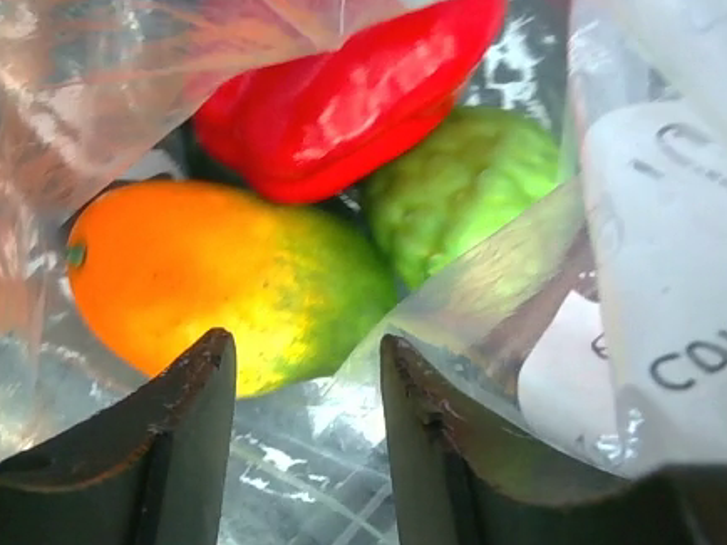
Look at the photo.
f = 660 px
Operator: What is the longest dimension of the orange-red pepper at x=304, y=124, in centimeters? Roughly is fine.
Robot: About 8 cm.
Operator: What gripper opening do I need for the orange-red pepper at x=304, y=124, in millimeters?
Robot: About 38 mm.
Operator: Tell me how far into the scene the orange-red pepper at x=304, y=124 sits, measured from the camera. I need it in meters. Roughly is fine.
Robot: About 0.18 m.
